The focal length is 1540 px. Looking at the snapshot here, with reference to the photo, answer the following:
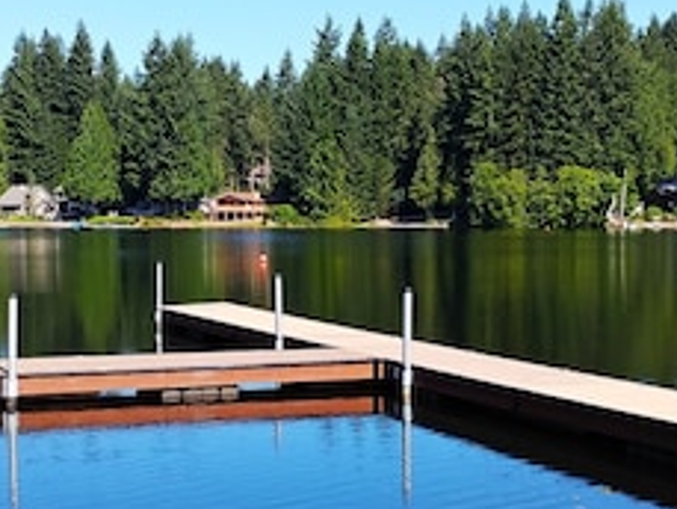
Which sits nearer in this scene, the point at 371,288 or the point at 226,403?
the point at 226,403

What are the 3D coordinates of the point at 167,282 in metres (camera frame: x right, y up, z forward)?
(-7.91, -1.31, 70.99)

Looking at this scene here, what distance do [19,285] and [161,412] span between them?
1482 inches

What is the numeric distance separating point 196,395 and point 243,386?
3.90 ft

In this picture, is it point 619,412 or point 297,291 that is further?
point 297,291

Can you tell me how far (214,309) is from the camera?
47881 millimetres

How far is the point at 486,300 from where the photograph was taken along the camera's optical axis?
57.4 m

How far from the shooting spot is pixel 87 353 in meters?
40.7

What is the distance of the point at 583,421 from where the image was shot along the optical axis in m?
26.5

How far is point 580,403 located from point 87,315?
1135 inches

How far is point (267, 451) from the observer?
2643 centimetres

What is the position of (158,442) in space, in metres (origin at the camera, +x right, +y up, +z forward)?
(-3.22, -3.35, 27.36)

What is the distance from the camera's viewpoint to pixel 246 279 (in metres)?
73.0

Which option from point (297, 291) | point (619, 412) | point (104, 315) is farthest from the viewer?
point (297, 291)

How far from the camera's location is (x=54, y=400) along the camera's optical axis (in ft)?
104

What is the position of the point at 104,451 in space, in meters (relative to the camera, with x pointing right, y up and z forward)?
(-4.03, -3.39, 26.43)

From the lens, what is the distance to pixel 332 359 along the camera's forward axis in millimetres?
33296

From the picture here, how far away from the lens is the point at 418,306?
180ft

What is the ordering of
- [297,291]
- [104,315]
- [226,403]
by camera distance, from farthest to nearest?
[297,291]
[104,315]
[226,403]

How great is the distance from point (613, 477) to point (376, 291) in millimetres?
39024

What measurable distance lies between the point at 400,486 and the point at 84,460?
5.72 m

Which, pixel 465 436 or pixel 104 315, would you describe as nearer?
pixel 465 436

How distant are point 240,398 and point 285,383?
1.06 metres
